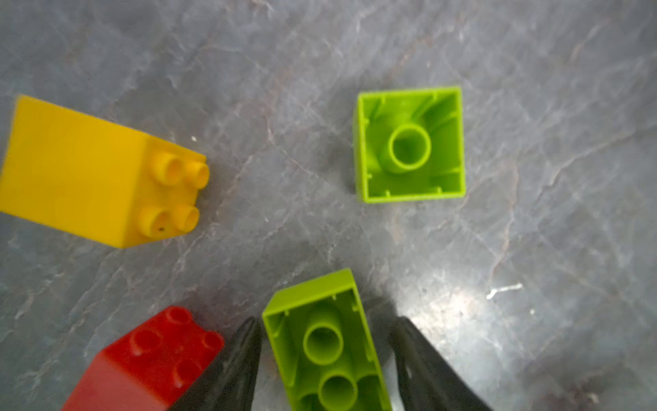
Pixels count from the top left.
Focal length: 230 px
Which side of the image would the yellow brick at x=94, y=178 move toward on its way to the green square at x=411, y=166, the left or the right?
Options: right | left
right
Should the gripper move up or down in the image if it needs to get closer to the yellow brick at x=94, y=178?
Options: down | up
up
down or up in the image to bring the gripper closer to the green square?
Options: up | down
up
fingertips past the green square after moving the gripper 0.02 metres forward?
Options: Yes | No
Yes
